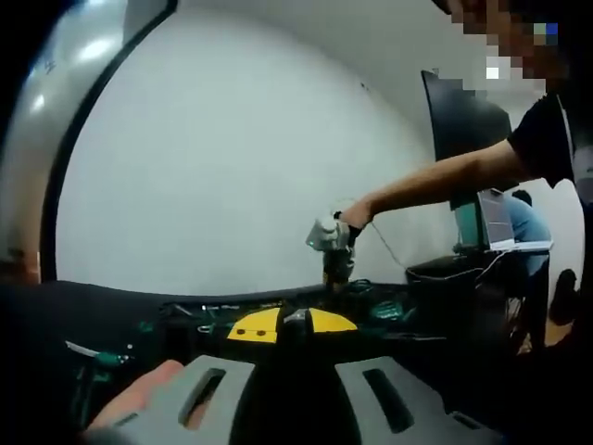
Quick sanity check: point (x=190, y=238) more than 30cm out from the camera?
Yes.
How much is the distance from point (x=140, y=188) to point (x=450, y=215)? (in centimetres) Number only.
296.1
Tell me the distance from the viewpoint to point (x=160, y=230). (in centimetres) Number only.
49.6
